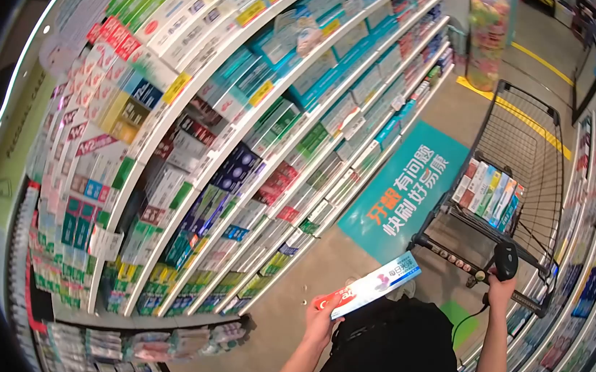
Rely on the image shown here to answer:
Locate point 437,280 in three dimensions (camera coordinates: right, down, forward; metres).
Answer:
(0.872, 0.618, 1.119)

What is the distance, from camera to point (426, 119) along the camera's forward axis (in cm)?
142.6

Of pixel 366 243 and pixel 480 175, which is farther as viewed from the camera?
pixel 366 243

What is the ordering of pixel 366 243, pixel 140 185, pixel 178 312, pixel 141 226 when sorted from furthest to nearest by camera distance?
pixel 366 243
pixel 178 312
pixel 140 185
pixel 141 226

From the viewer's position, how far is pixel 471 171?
0.76 meters

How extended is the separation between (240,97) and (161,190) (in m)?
0.39

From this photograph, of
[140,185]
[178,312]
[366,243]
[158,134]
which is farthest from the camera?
[366,243]

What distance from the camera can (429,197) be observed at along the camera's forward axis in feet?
4.32

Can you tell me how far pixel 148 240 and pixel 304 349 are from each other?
0.65m

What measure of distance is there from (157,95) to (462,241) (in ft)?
5.53

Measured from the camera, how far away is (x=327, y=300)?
1.380ft

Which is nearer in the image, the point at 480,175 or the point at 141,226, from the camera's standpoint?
the point at 141,226

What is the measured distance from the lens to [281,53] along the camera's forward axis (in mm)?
603

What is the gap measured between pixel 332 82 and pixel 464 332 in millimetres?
1340

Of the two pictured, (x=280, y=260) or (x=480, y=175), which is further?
(x=280, y=260)

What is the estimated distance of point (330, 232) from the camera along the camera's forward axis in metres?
1.53

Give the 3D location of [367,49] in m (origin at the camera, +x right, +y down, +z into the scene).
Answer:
(0.293, -0.591, 0.799)

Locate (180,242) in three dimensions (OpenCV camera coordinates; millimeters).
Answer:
(-531, 253, 880)

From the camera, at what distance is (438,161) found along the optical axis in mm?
1345

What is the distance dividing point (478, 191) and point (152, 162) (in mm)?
1305

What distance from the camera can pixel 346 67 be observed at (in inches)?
31.44

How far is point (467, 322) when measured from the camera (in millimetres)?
669

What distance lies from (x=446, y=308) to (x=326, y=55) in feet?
4.95
